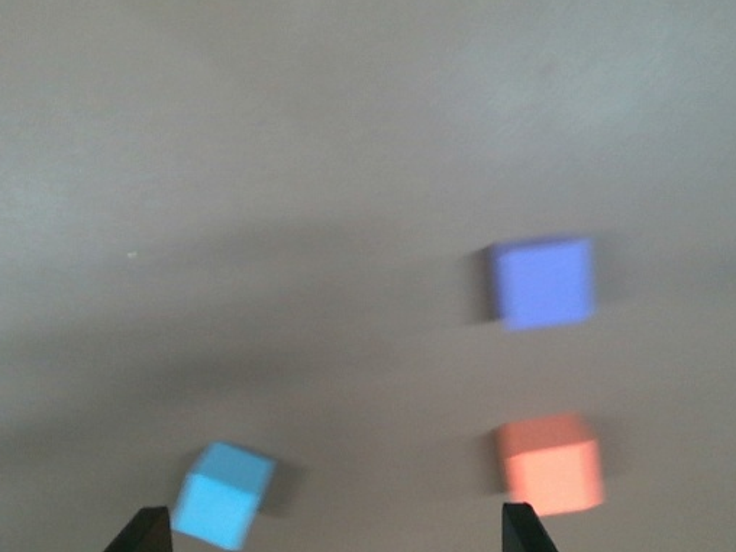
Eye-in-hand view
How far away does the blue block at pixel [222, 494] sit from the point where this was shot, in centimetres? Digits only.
49.1
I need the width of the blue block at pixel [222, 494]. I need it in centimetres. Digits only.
6.9
